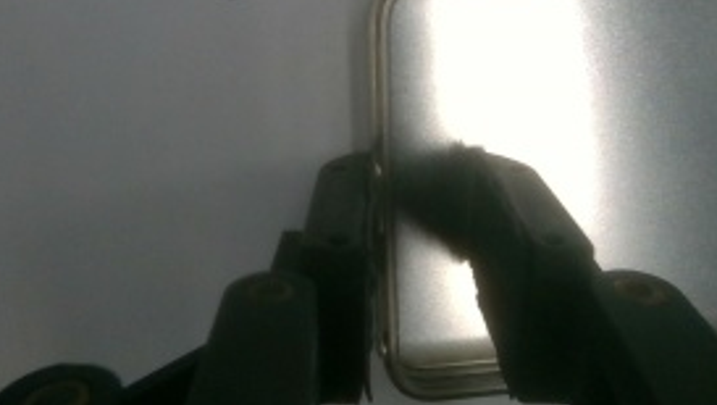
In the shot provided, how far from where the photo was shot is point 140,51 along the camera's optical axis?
10.2 cm

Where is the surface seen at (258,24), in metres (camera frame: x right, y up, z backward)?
(-0.018, 0.032, -0.102)

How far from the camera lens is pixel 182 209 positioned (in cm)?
11.1

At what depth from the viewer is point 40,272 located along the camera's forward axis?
0.368 feet

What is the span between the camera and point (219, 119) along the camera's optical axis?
0.350 feet

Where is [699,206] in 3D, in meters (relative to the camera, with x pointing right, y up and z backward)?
(0.073, -0.001, -0.120)

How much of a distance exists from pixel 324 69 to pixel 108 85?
0.129ft

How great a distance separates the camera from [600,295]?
64 millimetres

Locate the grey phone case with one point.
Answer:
(660,161)

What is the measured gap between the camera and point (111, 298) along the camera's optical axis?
11.5 centimetres

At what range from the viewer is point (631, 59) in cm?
11.0

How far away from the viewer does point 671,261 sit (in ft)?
0.399

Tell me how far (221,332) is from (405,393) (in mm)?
73

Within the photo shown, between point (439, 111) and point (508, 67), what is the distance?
0.016 m
